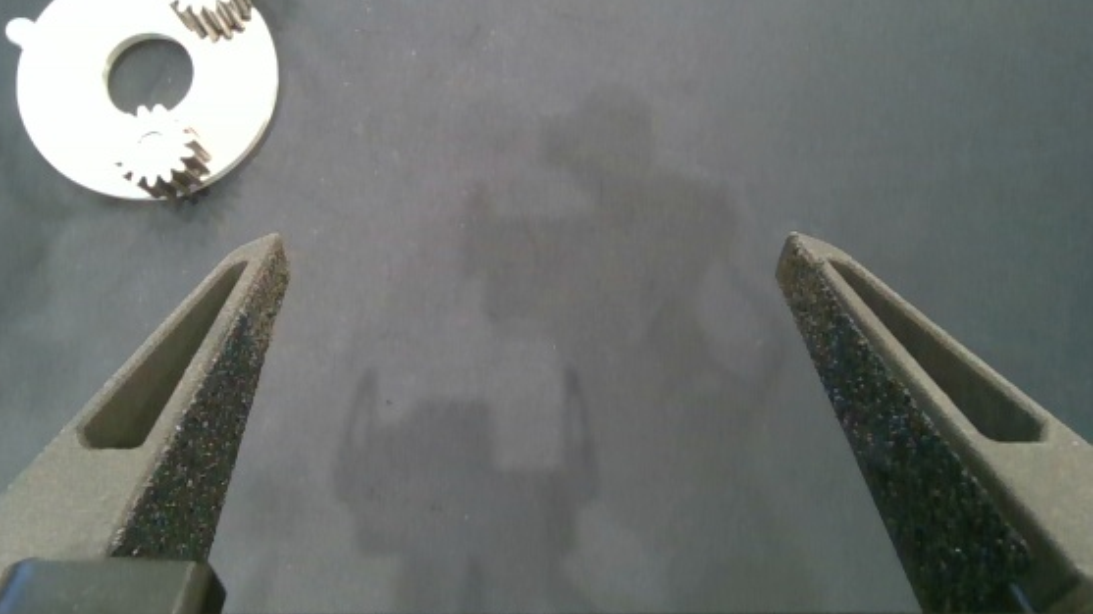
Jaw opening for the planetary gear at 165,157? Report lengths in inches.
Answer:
~1.7 inches
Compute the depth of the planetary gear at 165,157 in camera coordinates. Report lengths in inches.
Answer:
~12.7 inches
